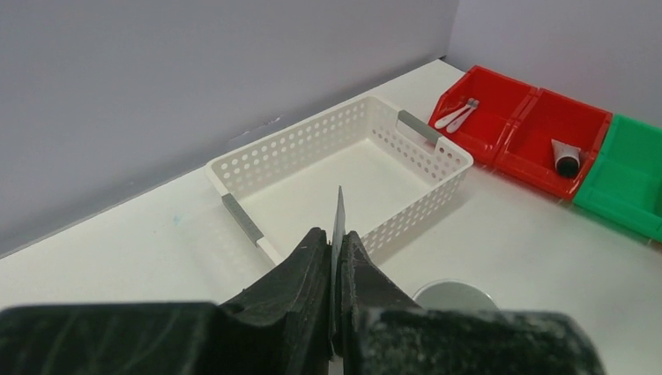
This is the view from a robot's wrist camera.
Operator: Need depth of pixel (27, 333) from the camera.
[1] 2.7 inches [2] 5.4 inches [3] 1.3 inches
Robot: [3] 1.3 inches
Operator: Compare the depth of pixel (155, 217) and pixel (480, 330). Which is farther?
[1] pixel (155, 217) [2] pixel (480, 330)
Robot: [1] pixel (155, 217)
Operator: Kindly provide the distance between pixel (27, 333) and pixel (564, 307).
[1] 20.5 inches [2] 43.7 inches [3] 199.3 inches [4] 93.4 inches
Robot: [1] 20.5 inches
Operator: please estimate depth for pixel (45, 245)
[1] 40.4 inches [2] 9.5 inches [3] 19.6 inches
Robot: [3] 19.6 inches
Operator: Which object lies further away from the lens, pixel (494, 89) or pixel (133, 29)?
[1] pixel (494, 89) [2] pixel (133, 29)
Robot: [1] pixel (494, 89)
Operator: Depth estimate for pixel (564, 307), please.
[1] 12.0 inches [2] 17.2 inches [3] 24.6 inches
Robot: [2] 17.2 inches
